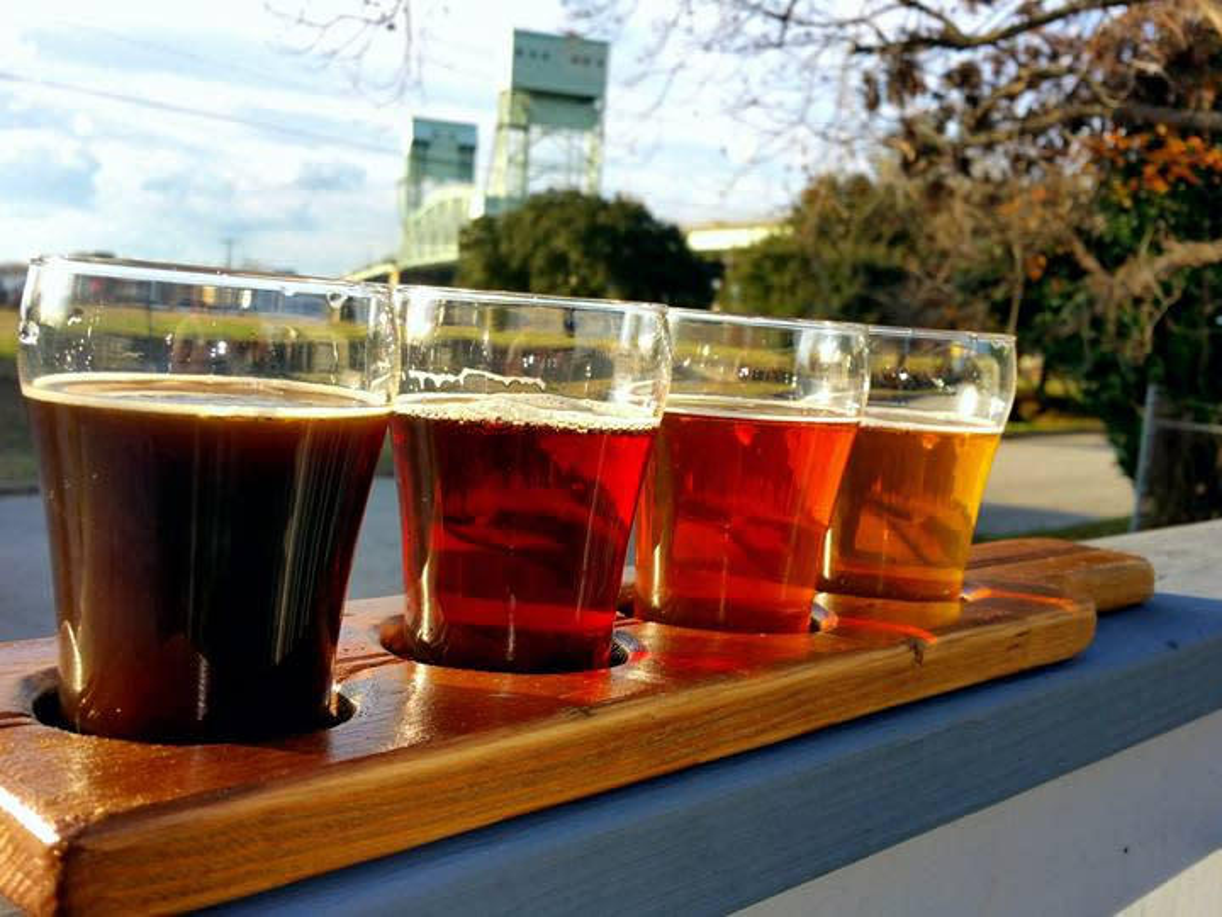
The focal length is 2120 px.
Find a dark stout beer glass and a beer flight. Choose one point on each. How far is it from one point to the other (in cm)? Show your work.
Dark stout beer glass: pixel (202, 486), depth: about 41.2 cm
Beer flight: pixel (481, 462), depth: about 48.5 cm
Gap across the image: about 5.0 cm
Depth gap = 48.5 - 41.2 = 7.3 cm
Total distance = sqrt(gap across the image^2 + depth gap^2) = sqrt(5.0^2 + 7.3^2) = 8.8 cm
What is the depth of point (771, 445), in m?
0.562
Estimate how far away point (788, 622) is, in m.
0.571
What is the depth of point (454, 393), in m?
0.500
